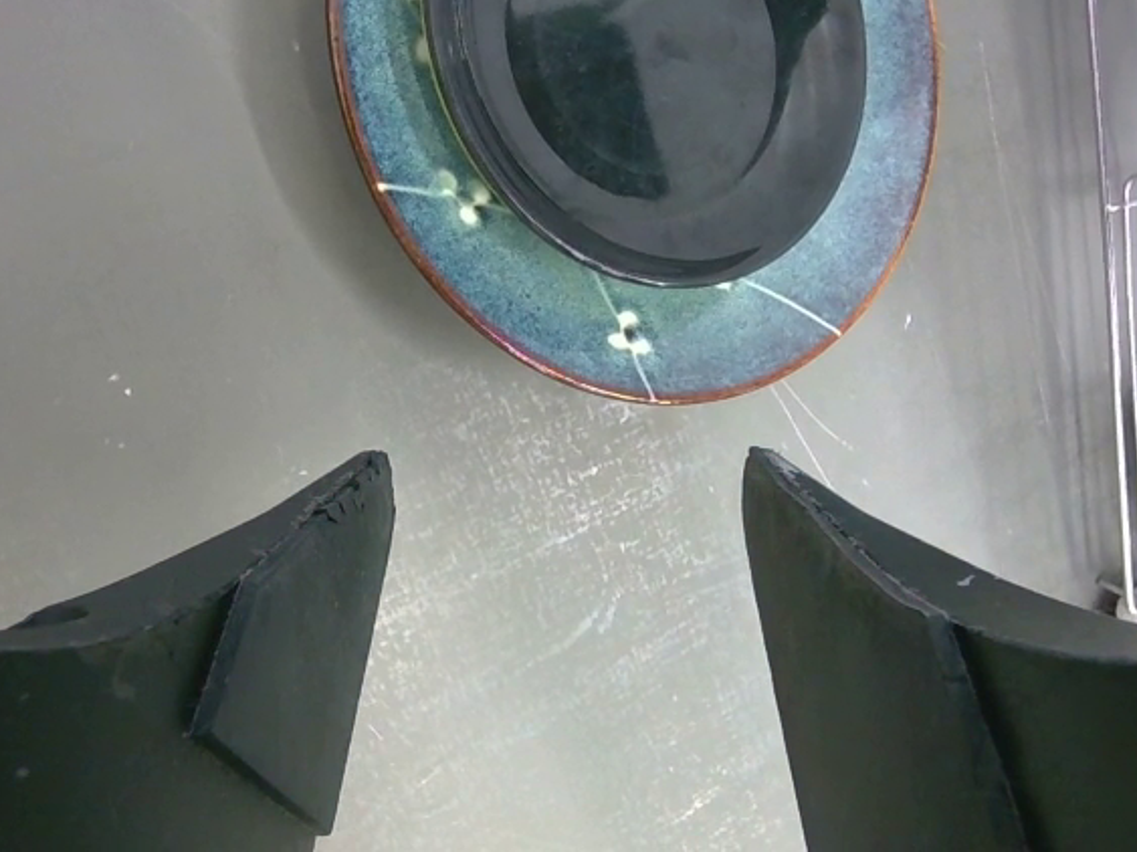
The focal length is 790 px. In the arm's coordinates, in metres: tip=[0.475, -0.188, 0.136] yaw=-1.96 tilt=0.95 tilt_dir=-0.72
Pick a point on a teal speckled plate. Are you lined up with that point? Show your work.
Teal speckled plate: at (618, 338)
Spot straight below the gripper: (424, 430)
Gap right in the picture ≈ 0.053 m
Gap up in the picture ≈ 0.028 m
Picture right, in the arm's axes = (cos(yaw), sin(yaw)) = (cos(-1.96), sin(-1.96)) = (-0.379, -0.925)
Picture up, in the arm's axes = (-sin(yaw), cos(yaw)) = (0.925, -0.379)
Move = gap right × picture right + gap up × picture up = 0.053 × (-0.379, -0.925) + 0.028 × (0.925, -0.379) = (0.006, -0.060) m
New position = tip + move = (0.475, -0.188) + (0.006, -0.060) = (0.481, -0.248) m
Distance to move = √(0.006² + (-0.060)²) = 0.060 m
Lined up (within 0.02 m)? 0.060 ≥ 0.02, so no
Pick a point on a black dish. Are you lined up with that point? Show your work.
Black dish: at (651, 63)
Spot straight below the gripper: (424, 430)
Gap right in the picture ≈ 0.063 m
Gap up in the picture ≈ 0.113 m
Picture right, in the arm's axes = (cos(yaw), sin(yaw)) = (cos(-1.96), sin(-1.96)) = (-0.379, -0.925)
Picture up, in the arm's axes = (-sin(yaw), cos(yaw)) = (0.925, -0.379)
Move = gap right × picture right + gap up × picture up = 0.063 × (-0.379, -0.925) + 0.113 × (0.925, -0.379) = (0.081, -0.101) m
New position = tip + move = (0.475, -0.188) + (0.081, -0.101) = (0.556, -0.289) m
Distance to move = √(0.081² + (-0.101)²) = 0.129 m
Lined up (within 0.02 m)? 0.129 ≥ 0.02, so no
